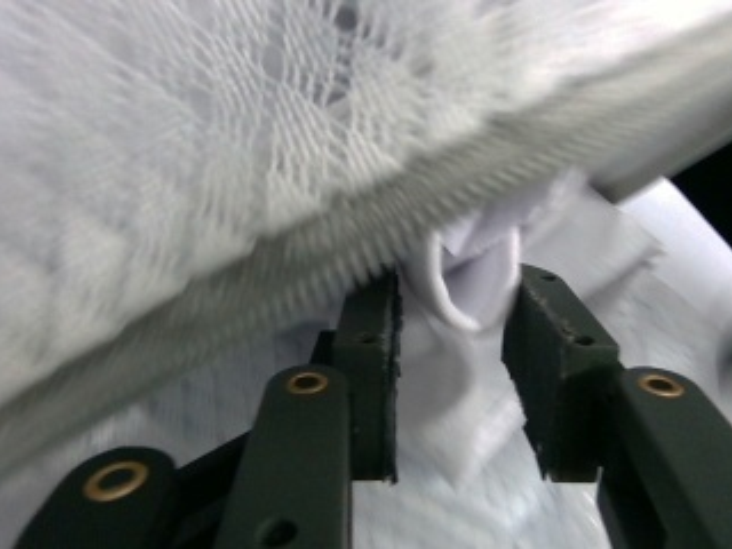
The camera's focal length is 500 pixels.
depth check: point (x=101, y=470) vs the ribbed hem seen at (x=335, y=227), which is farther
the ribbed hem seen at (x=335, y=227)
What is the true 3D distance from the white cloth seen at (x=472, y=280) to the ribbed hem seen at (x=335, y=227)? Report lengths in mm.
~30 mm
What's the straight distance from point (x=213, y=129) over to point (x=101, y=470)? Report lengths in mm.
~62 mm
